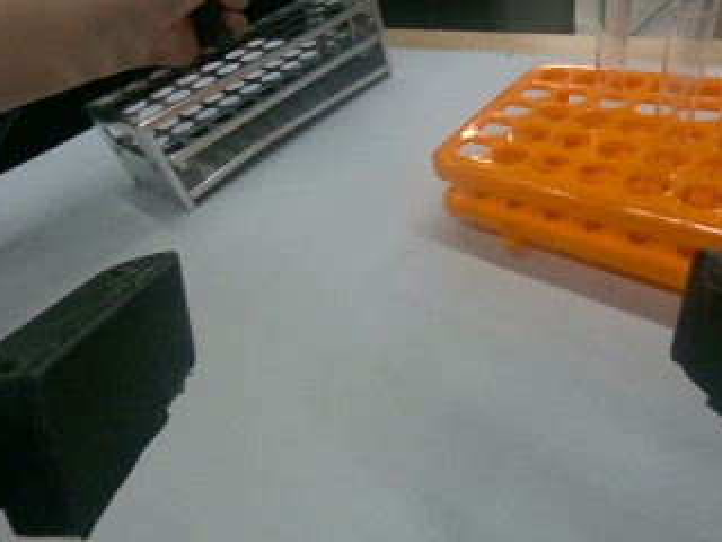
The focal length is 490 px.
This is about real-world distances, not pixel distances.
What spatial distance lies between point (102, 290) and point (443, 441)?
0.508ft

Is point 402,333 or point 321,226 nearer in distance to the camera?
point 402,333

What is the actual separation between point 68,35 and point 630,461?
38.2 centimetres

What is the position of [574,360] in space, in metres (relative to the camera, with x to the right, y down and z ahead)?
(0.092, 0.038, 0.205)

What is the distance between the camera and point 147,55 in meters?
0.358

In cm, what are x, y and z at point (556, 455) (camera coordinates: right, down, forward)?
(7.3, 6.9, 17.9)

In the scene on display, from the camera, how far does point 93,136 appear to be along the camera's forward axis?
56.3 cm

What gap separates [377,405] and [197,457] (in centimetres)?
8.3

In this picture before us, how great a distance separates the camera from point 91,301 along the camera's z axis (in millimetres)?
72

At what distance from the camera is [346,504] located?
0.188 meters

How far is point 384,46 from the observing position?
46.3 cm

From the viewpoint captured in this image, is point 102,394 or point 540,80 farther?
point 540,80

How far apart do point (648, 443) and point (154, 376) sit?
0.568ft

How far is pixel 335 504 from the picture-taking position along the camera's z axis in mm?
189

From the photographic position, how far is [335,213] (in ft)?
1.098

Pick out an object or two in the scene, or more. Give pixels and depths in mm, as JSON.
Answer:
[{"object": "orange rack", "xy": [707, 170], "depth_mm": 202}]

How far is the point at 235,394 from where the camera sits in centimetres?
24.3

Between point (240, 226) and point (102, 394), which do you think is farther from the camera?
point (240, 226)
